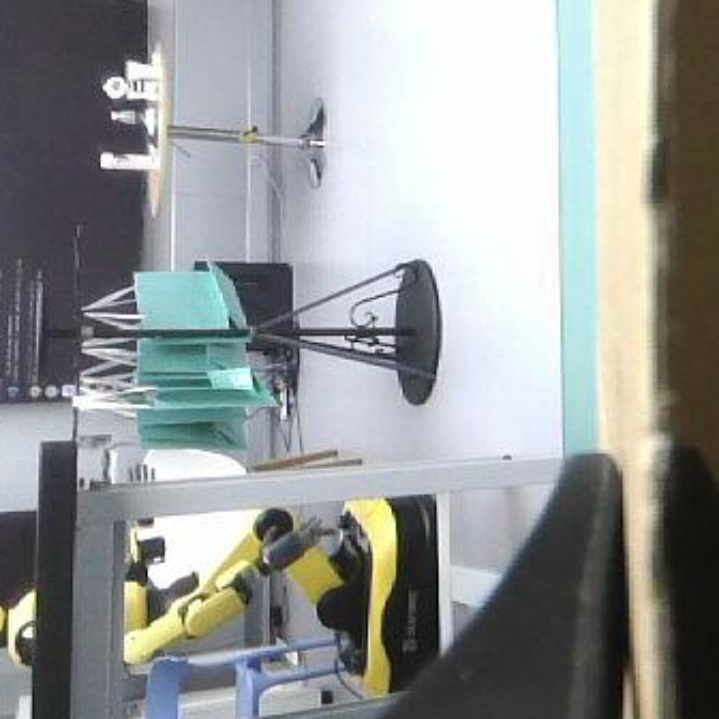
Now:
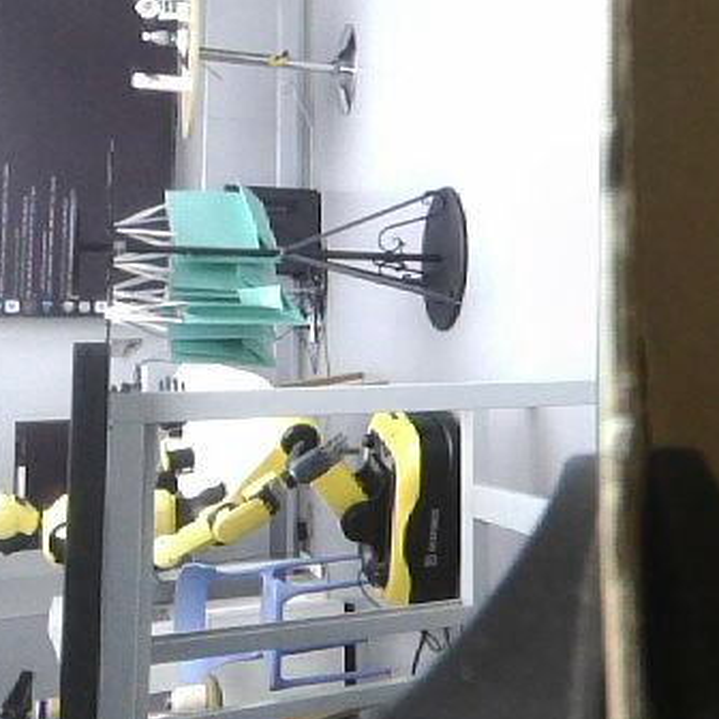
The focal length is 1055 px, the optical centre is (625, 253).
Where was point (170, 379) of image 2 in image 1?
[139, 466]
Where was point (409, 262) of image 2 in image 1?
[382, 336]
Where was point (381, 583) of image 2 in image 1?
[359, 670]
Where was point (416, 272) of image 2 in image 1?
[389, 347]
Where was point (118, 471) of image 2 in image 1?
[86, 569]
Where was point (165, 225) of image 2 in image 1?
[133, 308]
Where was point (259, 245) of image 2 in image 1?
[229, 324]
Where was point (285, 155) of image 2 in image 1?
[255, 230]
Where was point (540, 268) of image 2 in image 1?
[514, 340]
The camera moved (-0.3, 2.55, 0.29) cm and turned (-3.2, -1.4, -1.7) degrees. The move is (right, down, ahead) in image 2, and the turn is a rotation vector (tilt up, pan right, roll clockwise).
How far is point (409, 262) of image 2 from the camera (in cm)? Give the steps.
Same point in image 1: (382, 336)
Lens distortion: small
Without the rotation = (382, 336) rotated by (3.2, 1.4, 1.7) degrees = (408, 270)
Shift in y = 270 - 262 = 8 px, too small to triangulate
Depth ≈ 357.9 cm
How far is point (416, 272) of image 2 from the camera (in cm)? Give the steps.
Same point in image 1: (389, 347)
Lens distortion: small
Without the rotation = (389, 347) rotated by (3.2, 1.4, 1.7) degrees = (415, 281)
Shift in y = 281 - 272 = 9 px, too small to triangulate
Depth ≈ 358.8 cm
